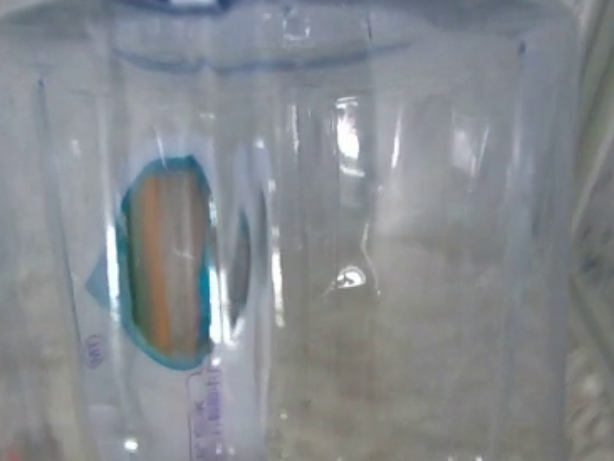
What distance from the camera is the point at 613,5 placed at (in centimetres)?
54.5

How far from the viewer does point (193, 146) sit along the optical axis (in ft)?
0.96

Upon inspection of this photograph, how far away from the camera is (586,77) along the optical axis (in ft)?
1.93

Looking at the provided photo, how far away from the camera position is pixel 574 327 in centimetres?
56.2

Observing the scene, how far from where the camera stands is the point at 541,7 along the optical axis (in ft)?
1.74
